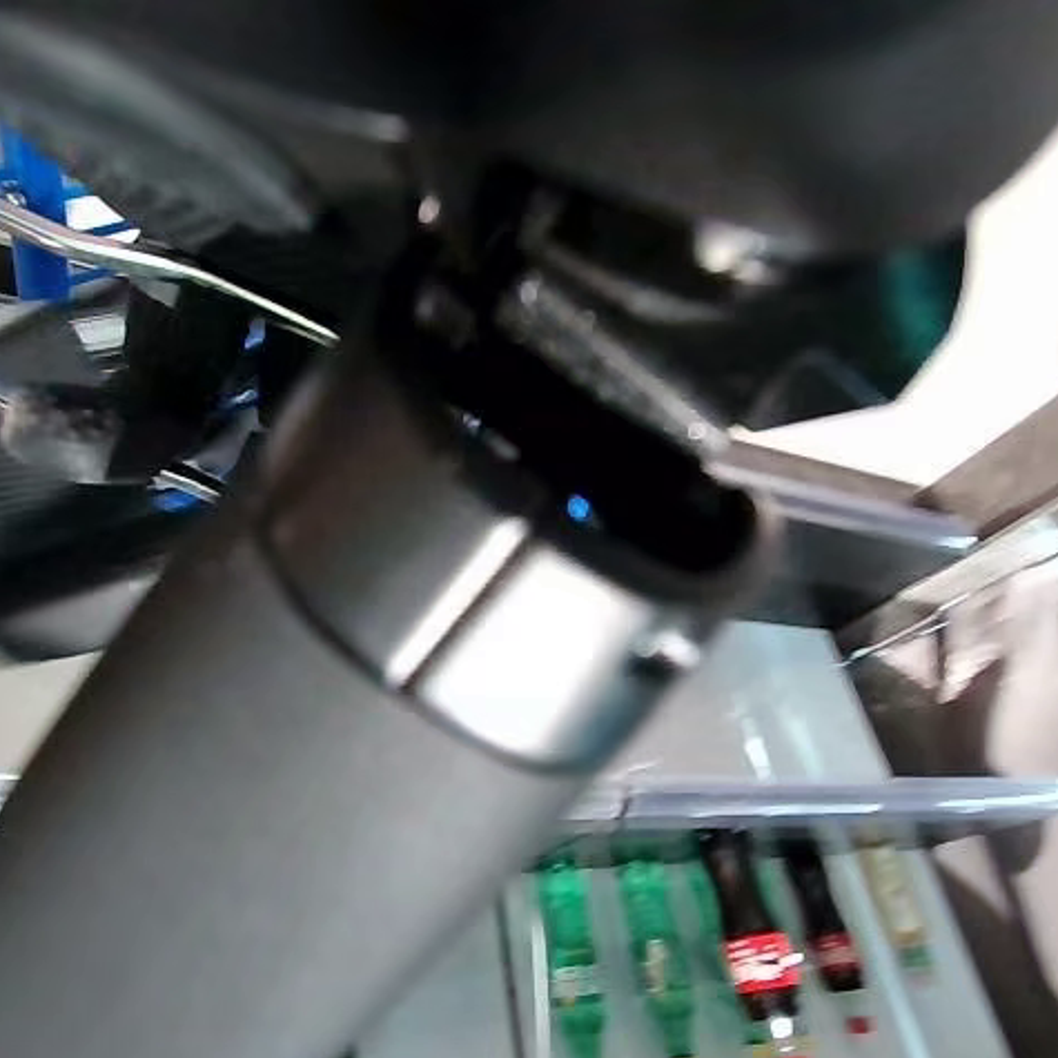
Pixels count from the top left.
sensor-to-label @ (765, 963) distance: 62.2 cm
the green bottle @ (575, 992) camera depth: 73.4 cm
the label @ (765, 963) physical width: 6.3 cm
